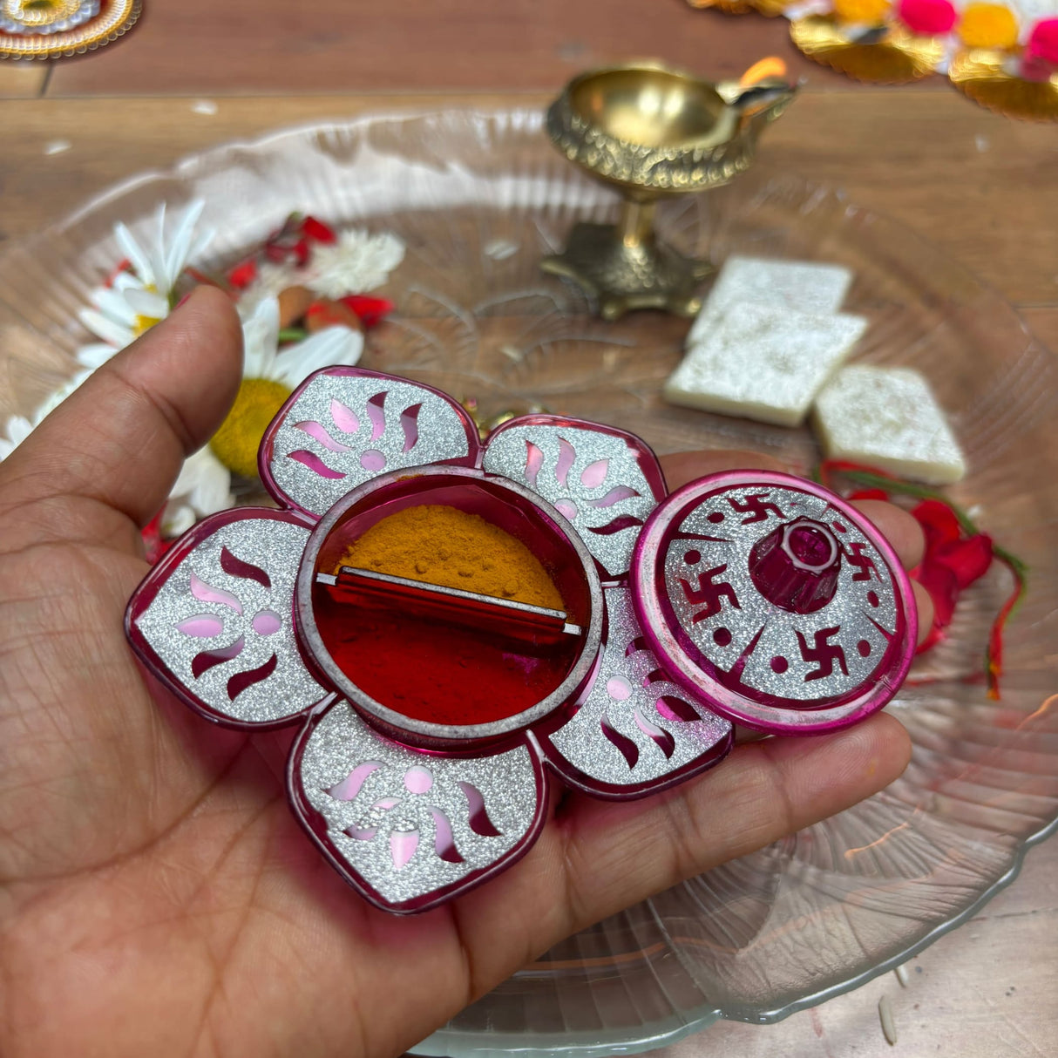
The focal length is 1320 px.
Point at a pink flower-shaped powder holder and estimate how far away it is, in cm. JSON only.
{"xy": [623, 627], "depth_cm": 21.3}
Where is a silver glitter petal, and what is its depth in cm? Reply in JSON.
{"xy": [413, 807], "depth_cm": 19.2}
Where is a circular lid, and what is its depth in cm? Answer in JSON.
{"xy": [774, 602], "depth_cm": 21.4}
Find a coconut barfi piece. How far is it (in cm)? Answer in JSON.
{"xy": [762, 362], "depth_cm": 31.2}
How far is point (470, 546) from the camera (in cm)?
21.4
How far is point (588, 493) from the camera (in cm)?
22.4
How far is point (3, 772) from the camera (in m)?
0.196
